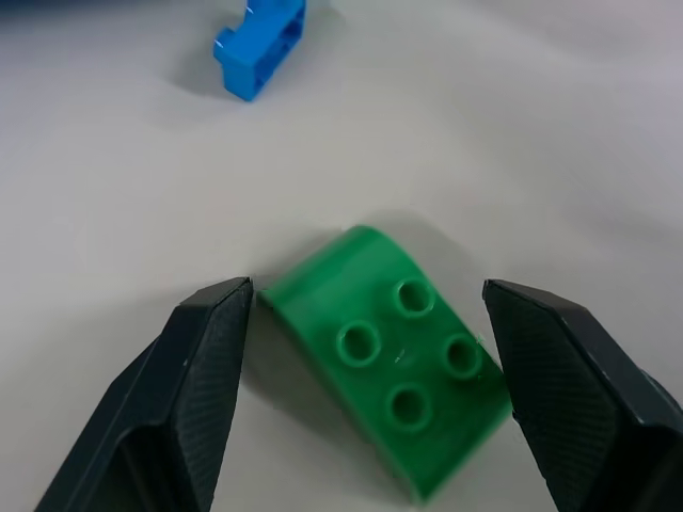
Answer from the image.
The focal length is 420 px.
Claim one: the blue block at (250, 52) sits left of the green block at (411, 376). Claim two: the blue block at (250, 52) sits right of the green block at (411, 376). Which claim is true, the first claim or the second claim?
The first claim.
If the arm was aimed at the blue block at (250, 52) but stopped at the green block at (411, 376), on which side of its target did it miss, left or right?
Right.
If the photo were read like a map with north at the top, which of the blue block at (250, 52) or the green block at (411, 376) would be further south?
The green block.
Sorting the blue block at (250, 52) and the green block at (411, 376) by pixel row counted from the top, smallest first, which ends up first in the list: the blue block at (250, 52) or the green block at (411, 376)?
The blue block.
